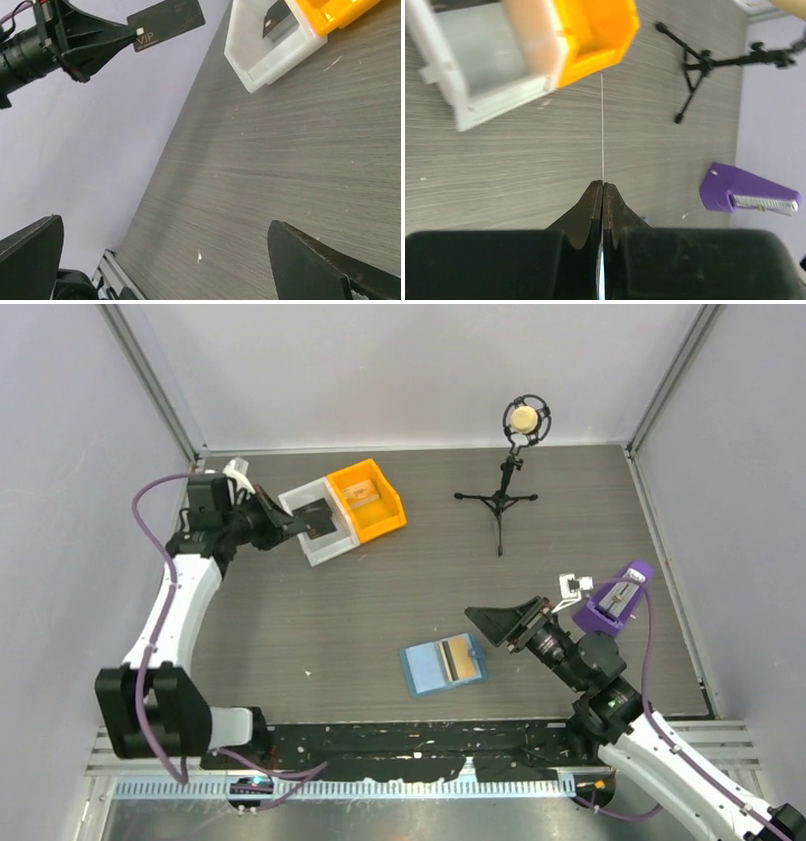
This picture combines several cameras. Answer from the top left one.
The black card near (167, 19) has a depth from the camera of 42.3 centimeters.
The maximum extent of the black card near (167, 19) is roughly 7.6 centimeters.
